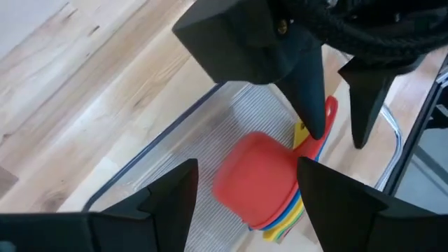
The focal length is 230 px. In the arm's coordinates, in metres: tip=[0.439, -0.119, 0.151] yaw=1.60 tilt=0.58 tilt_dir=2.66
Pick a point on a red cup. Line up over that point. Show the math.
Red cup: pixel (255, 175)
Where the gripper would land: (194, 164)
Gap right in the picture: about 0.040 m
Gap up in the picture: about -0.008 m
Picture right, in the arm's axes = (cos(yaw), sin(yaw)) = (cos(1.60), sin(1.60)) = (-0.029, 1.000)
Picture up, in the arm's axes = (-sin(yaw), cos(yaw)) = (-1.000, -0.029)
Move = gap right * picture right + gap up * picture up = 0.040 * (-0.029, 1.000) + (-0.008) * (-1.000, -0.029) = (0.007, 0.040) m
Target = tip + move = (0.439, -0.119) + (0.007, 0.040) = (0.446, -0.079) m
Length of the move = sqrt(0.007^2 + 0.040^2) = 0.041 m
Already lined up (within 0.02 m)? 0.041 >= 0.02, so no
